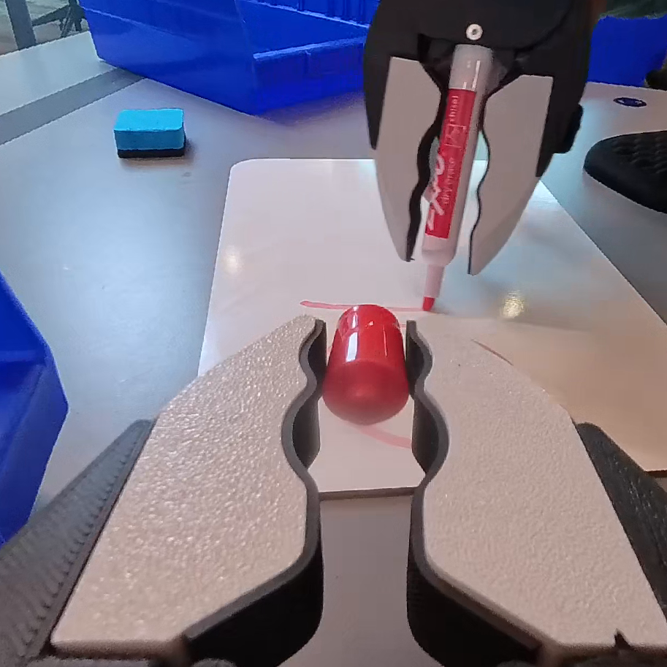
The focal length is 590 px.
The distance from the camera to the surface at (x=562, y=305) is 306 mm.
The 3D distance between the surface at (x=15, y=10) and the surface at (x=562, y=305) comes to 858 mm.
The camera is separated from the surface at (x=659, y=560) by 69 mm.
